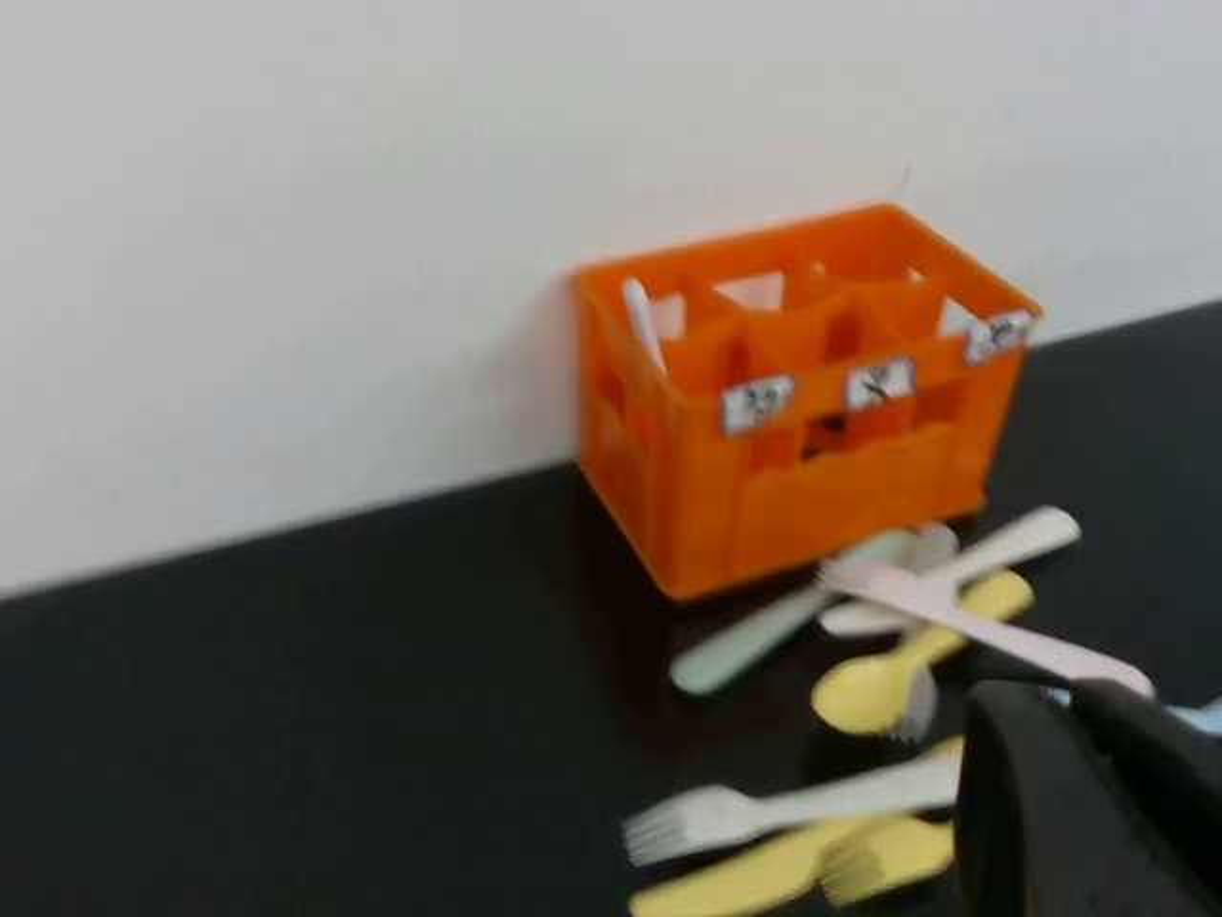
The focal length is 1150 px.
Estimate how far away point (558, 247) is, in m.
0.59
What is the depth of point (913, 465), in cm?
58.7
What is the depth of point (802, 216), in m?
0.65
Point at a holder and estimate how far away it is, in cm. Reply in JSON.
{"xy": [800, 404], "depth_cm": 51.9}
